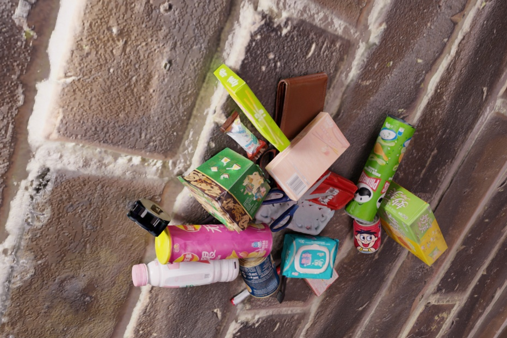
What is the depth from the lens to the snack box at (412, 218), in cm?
120.0
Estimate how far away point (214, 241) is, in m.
0.905
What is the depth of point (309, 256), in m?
1.093
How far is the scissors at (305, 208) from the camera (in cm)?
98.9
